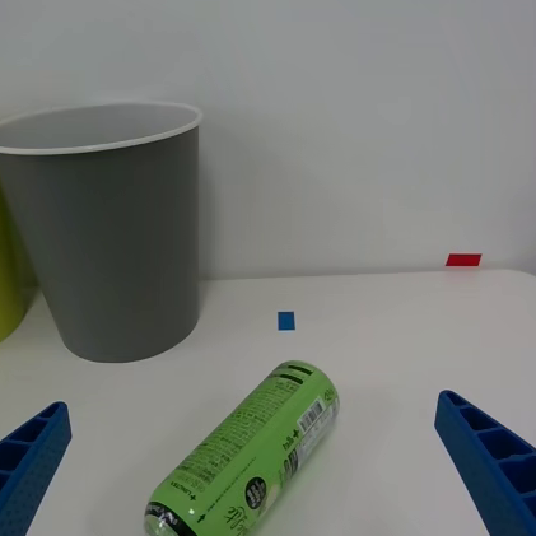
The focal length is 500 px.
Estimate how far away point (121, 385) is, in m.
0.486
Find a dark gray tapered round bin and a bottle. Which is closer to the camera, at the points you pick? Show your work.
Dark gray tapered round bin: pixel (110, 222), depth ≈ 42.9 cm
Bottle: pixel (205, 511), depth ≈ 29.6 cm
Depths: 29.6 < 42.9
Closer to the camera: bottle
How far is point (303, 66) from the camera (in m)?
0.543
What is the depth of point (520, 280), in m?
0.634
